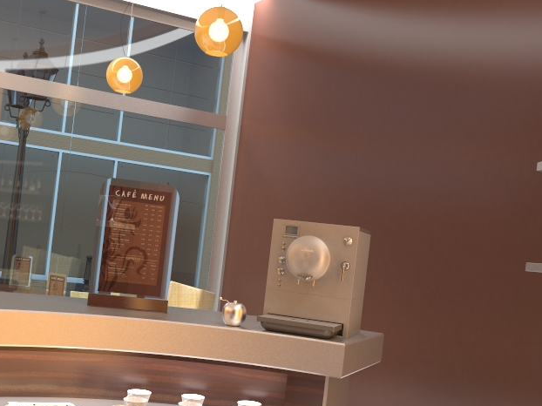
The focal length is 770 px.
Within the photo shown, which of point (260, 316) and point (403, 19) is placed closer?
point (260, 316)

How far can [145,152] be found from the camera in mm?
7430

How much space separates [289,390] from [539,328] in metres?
1.81

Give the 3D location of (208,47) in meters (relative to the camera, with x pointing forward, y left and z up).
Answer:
(4.70, 0.38, 0.94)

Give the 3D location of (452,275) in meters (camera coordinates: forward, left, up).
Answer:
(4.57, -1.06, -0.43)

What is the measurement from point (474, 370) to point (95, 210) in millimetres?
4140

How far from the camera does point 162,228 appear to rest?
2495mm

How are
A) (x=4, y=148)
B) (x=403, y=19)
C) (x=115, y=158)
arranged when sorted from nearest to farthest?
(x=403, y=19) < (x=4, y=148) < (x=115, y=158)

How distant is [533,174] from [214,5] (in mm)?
4588

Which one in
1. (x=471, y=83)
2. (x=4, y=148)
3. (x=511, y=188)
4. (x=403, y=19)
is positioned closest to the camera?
(x=511, y=188)

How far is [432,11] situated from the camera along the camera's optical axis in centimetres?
524

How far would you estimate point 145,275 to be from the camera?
2.48 m

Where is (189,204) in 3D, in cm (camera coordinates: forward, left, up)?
(765, 81, -1)

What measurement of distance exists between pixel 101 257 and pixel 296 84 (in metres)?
4.73

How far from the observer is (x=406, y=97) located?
17.7 ft

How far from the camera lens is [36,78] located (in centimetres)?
691

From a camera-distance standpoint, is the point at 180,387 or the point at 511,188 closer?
the point at 180,387

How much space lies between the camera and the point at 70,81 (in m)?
7.07

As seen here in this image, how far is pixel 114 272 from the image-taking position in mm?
2449

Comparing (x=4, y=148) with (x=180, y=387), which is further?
(x=4, y=148)

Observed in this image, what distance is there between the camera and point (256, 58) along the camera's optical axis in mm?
7713

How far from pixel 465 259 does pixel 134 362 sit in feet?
8.49

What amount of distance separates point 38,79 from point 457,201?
13.4 feet
